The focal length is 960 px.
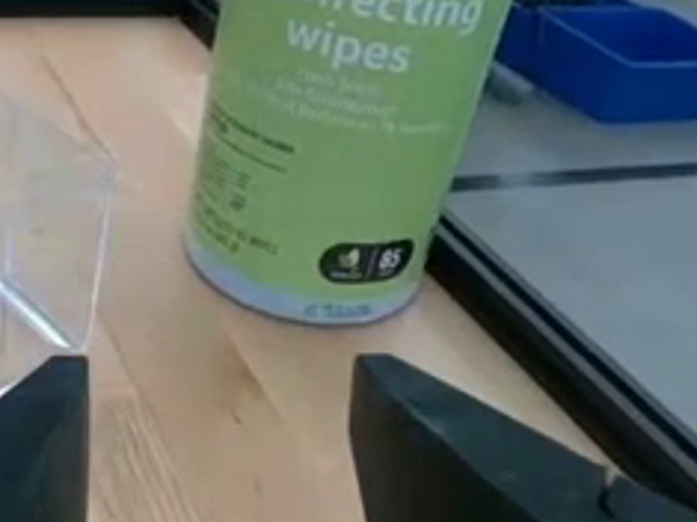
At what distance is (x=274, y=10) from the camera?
338 millimetres

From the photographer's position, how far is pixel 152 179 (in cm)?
47.1

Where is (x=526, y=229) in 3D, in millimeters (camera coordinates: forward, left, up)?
(2386, -396, 75)

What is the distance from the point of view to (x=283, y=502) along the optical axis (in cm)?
31.5

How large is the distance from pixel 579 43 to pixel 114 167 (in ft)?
8.819

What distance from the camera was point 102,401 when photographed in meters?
0.331

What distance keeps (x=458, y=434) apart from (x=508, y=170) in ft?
8.556

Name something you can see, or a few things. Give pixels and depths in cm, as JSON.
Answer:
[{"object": "green wipes canister", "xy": [378, 16], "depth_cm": 32.8}]

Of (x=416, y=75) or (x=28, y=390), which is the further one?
(x=416, y=75)

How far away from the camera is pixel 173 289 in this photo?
1.305 ft

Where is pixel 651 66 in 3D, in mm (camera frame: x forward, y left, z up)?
(2938, -824, 552)

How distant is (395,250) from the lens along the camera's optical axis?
0.390 metres

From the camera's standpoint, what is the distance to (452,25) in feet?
1.101

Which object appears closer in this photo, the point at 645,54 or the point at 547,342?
the point at 547,342

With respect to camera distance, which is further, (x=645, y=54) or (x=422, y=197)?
(x=645, y=54)

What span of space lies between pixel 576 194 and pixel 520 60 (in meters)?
0.695

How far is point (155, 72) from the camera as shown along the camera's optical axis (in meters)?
0.582

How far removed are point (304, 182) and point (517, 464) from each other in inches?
11.28
